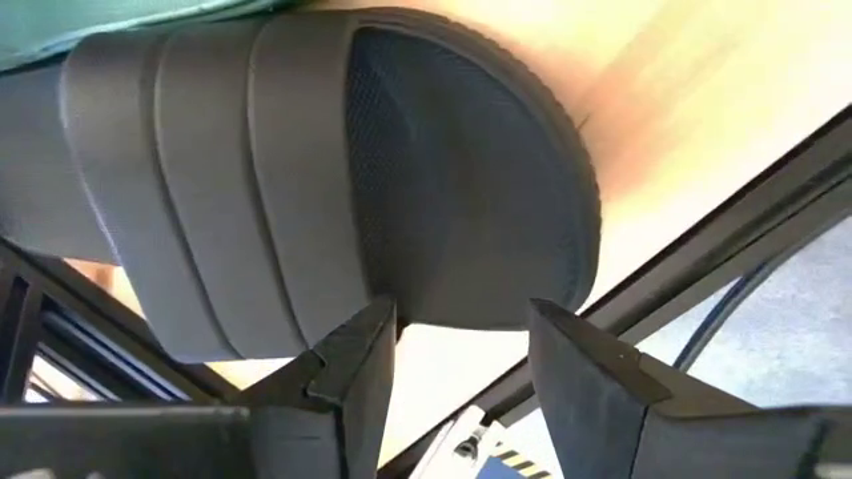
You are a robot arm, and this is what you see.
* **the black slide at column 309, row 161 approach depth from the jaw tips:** 0.02 meters
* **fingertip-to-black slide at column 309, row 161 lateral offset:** 0.04 meters left
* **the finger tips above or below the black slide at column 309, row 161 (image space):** below
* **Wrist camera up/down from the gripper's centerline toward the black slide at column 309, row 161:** up
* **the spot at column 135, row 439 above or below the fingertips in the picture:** below
